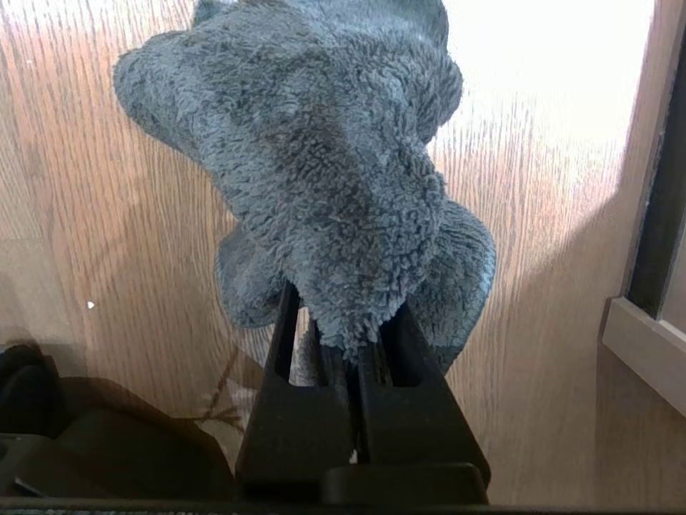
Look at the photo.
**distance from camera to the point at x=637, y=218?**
46.4 cm or so.

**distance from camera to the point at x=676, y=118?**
41.5 cm or so.

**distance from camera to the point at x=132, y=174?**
42.8 cm or so.

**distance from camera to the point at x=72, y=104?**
39.9 cm or so.

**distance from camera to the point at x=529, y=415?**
55.5 cm or so.

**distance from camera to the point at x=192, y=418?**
53.8 cm or so.

